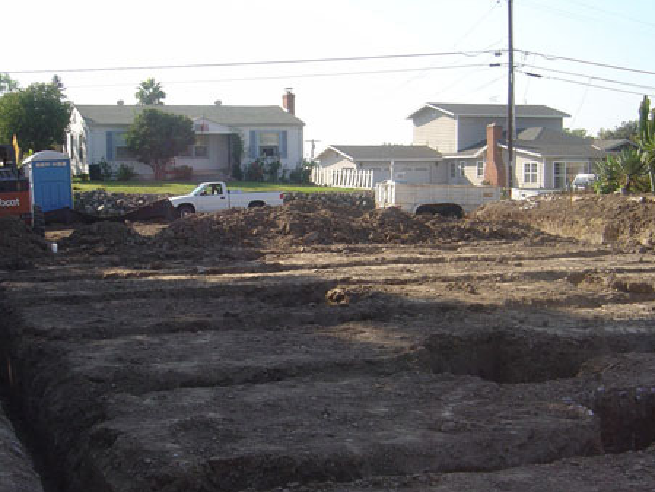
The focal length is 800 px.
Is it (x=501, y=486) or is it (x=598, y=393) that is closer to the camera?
(x=501, y=486)

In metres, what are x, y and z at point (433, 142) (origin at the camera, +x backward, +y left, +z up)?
(-50.87, -6.66, 6.50)

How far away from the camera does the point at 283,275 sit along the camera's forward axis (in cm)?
1463

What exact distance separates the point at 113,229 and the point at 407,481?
16.5 meters

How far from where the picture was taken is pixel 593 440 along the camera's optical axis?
250 inches

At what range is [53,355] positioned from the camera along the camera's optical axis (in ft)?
29.0

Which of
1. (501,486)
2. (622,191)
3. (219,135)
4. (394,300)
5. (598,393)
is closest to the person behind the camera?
(501,486)

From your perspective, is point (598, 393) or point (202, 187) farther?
point (202, 187)

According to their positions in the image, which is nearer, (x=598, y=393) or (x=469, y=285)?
(x=598, y=393)

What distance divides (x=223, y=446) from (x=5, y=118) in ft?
126

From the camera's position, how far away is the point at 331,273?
14839mm

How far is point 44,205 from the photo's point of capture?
2687 cm

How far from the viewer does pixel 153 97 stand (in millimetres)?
76656

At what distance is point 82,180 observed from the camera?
43.4 meters

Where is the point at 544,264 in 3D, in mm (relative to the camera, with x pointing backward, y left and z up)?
(-15944, -4250, -375)

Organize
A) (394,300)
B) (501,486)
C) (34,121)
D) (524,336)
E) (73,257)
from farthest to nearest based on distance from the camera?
(34,121) → (73,257) → (394,300) → (524,336) → (501,486)

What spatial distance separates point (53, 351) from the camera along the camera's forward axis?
900 centimetres

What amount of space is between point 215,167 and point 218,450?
4296 cm

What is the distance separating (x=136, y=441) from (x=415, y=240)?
616 inches

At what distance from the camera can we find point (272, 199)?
1101 inches

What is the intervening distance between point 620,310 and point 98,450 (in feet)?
25.0

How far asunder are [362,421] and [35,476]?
2.56 metres

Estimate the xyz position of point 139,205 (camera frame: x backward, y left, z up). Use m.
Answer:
(-31.74, 7.54, 1.64)
